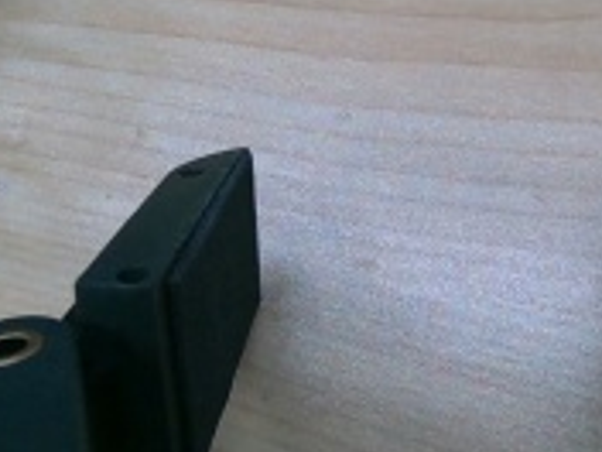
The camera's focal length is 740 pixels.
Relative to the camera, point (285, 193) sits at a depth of 11.4 cm.
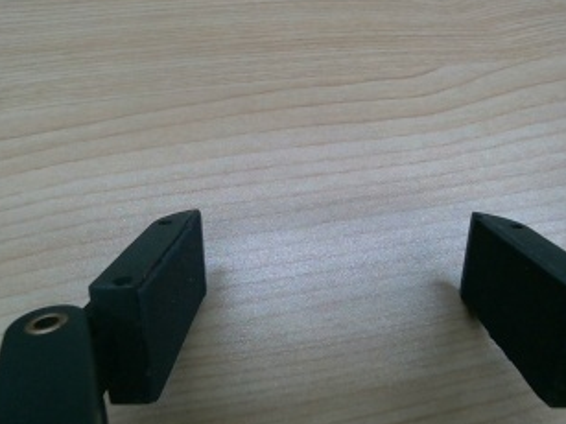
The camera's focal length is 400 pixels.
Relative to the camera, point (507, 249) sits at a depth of 7.6 cm.
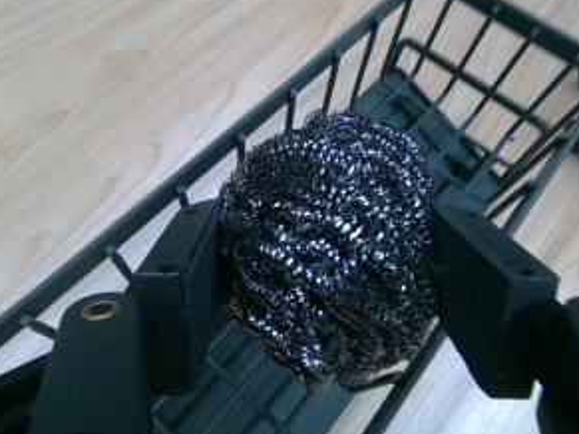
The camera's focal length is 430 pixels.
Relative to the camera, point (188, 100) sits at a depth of 26.8 cm.
